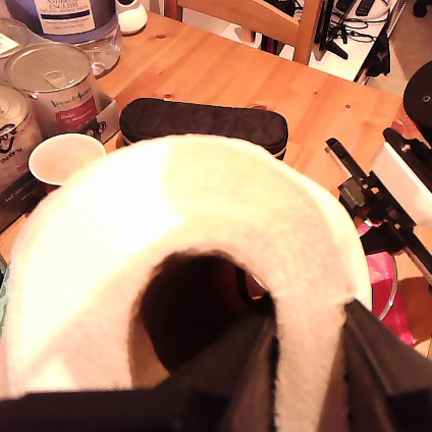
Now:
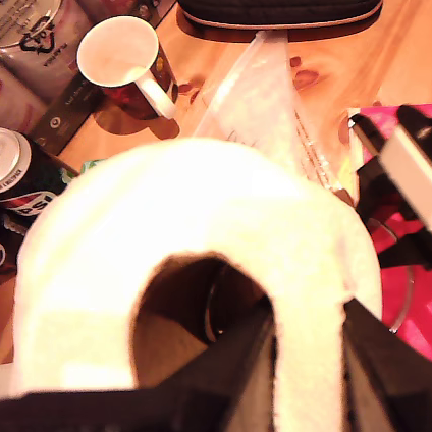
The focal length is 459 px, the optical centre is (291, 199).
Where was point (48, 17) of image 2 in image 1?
[13, 125]
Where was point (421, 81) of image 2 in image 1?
hidden
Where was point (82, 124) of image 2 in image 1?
[12, 222]
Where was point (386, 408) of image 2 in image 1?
on the gripper
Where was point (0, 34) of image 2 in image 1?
out of view
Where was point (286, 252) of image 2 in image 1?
moved
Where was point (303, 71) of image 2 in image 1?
hidden
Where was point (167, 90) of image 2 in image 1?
hidden
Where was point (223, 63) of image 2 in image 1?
hidden
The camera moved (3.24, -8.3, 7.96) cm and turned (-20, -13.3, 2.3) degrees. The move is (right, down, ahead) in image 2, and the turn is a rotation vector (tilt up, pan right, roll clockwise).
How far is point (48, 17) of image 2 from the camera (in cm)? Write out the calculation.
Match in image 1: (13, 125)
Lens distortion: small
With the camera's turn undone = (13, 125) rotated by (20, 13.3, -2.3) degrees = (115, -28)
Parallax in x = 115 - 48 = 67 px
Pixels from centre = 115 - 291 = -176 px
Depth = (focal length * move right - pixels from centre * move ahead) / parallax = (459 * 3.24 - (-176) * 7.96) / 67 = (1487.16 - (-1400.96)) / 67 = 2888.12 / 67 = 43.1 cm
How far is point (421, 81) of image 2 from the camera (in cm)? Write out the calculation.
Match in image 1: hidden, so can't triangulate
Depth ≈ 50.1 cm
